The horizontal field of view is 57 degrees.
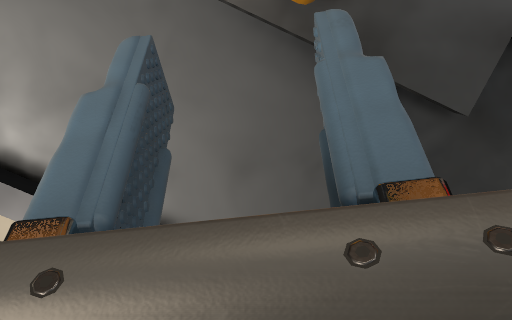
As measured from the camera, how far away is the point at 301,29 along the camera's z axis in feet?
0.67

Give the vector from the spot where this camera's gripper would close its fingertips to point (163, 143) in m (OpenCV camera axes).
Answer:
(-0.022, 0.026, -0.008)

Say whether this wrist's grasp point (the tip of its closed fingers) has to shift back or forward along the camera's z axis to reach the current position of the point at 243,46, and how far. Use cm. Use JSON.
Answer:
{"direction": "forward", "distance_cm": 7.0}

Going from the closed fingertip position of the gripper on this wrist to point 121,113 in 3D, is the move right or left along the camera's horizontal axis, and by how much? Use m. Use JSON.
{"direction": "left", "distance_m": 0.027}

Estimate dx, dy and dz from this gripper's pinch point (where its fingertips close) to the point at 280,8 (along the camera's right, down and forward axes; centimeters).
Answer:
(1.6, -3.4, 5.2)

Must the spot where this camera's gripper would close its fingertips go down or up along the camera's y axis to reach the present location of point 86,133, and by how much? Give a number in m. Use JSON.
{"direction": "down", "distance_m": 0.025}

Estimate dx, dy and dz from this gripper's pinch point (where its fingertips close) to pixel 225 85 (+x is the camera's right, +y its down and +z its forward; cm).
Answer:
(-0.9, -0.5, 7.3)

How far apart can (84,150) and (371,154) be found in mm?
60

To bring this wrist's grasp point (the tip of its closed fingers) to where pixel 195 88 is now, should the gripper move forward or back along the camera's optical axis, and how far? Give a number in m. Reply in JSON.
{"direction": "forward", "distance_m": 0.074}

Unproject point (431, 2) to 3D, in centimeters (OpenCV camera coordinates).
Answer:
(7.5, -6.7, 20.3)

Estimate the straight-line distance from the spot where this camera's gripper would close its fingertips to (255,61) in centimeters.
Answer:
7.3

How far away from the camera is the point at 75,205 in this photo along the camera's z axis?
90 mm

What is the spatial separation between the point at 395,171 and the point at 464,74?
0.481 ft

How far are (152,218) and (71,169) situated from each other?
0.03m

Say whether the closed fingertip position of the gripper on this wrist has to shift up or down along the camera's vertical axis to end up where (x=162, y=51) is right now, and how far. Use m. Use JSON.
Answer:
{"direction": "up", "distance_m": 0.020}

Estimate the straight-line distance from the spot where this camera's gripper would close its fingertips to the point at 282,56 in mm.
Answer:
75

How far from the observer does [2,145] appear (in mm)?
228

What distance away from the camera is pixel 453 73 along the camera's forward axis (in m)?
0.21

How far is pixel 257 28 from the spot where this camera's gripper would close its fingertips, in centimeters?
7.5

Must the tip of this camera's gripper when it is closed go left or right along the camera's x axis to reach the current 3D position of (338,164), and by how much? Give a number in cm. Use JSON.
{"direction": "right", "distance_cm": 2.1}
